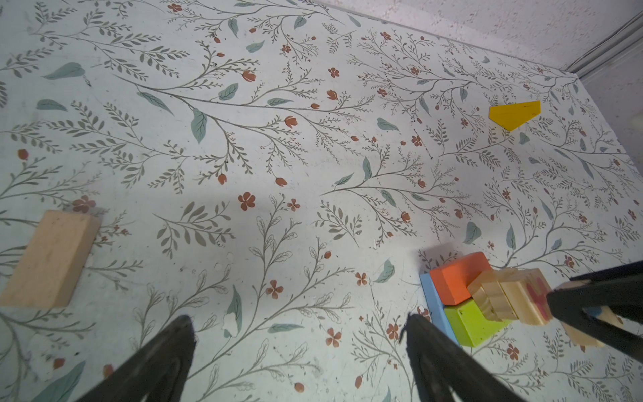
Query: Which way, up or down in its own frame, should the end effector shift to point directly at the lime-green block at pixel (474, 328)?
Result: down
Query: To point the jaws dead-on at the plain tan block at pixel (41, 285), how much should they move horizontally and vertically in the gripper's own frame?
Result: left 16.8cm / down 2.5cm
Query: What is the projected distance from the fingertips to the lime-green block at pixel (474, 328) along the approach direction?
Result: 6.3cm
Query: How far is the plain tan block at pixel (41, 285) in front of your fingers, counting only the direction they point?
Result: 4.8cm
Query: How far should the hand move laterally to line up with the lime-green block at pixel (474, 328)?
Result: right 15.0cm
